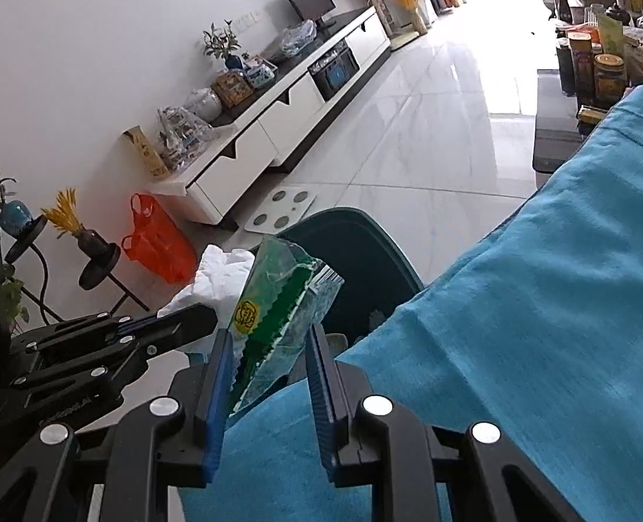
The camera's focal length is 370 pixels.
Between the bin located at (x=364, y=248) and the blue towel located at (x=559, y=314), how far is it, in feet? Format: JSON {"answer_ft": 0.7}
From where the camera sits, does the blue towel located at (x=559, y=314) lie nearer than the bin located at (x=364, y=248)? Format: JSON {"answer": true}
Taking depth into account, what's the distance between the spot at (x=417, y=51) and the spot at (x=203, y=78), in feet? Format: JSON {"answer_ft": 5.2}
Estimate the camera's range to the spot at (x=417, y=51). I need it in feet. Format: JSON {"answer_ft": 7.5}
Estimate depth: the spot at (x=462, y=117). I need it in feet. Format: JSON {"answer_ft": 5.1}
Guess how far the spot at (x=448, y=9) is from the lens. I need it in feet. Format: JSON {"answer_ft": 8.7}
